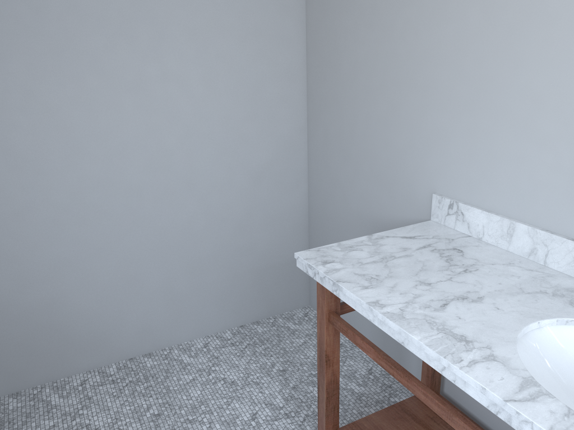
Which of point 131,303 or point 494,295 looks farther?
point 131,303

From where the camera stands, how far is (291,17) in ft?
8.27

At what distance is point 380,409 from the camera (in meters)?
2.22

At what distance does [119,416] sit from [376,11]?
208cm

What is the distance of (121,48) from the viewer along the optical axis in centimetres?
219

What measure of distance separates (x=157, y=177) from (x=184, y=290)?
64cm

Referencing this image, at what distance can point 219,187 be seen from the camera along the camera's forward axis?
259 cm

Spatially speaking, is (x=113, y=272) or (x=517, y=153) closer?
(x=517, y=153)

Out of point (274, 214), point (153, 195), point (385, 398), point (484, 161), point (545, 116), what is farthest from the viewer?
point (274, 214)

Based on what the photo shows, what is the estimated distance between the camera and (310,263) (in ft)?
5.30

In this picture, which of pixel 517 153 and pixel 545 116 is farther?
pixel 517 153

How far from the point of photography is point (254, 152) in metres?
2.63

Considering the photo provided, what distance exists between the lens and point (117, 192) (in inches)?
92.5

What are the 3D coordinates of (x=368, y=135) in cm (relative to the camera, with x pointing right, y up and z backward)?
(37, 36, -226)

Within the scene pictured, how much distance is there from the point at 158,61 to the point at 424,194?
1.33 m

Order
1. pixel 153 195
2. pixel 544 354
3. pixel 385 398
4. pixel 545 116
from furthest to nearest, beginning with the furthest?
pixel 153 195 → pixel 385 398 → pixel 545 116 → pixel 544 354

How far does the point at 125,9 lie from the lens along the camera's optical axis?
7.06 feet

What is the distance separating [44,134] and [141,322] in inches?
41.5

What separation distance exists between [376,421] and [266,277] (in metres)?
1.16

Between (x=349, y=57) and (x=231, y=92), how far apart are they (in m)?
0.61

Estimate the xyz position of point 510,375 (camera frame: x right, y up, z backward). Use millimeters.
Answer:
(474, -342, -1054)

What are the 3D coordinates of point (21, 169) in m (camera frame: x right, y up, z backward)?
(-1.14, 0.20, -2.13)

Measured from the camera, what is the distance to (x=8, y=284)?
2.24 m
